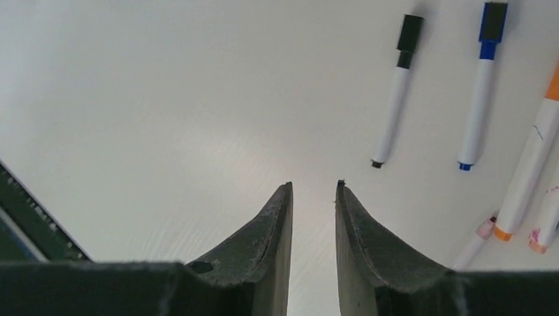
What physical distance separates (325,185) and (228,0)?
0.166 meters

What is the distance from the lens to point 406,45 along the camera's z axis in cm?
23.7

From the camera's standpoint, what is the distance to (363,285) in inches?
2.51

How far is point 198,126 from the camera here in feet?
1.113

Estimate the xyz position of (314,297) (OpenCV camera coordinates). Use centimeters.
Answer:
(3.0, 11.4, 31.2)

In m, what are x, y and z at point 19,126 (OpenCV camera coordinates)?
(-0.291, -0.036, 0.457)

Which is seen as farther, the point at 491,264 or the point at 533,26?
the point at 491,264

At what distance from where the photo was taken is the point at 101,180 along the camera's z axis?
0.408 metres

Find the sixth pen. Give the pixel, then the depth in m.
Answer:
[472, 246], 0.245 m

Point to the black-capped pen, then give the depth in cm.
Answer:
[391, 111], 25.7 cm

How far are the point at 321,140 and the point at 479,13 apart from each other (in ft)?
0.447

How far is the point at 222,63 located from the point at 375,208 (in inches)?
6.66

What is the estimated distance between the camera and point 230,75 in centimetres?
31.5

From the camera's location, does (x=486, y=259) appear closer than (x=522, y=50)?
No

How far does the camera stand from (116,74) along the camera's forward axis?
1.228 ft

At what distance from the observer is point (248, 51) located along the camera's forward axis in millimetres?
304

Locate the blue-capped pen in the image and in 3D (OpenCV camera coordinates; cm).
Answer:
(479, 111), at (12.6, -2.9, 22.8)

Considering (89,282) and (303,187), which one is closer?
(89,282)

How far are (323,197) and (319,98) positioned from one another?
0.076 m

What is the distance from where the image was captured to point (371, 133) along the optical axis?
26.8 cm

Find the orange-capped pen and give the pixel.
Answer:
[533, 155]
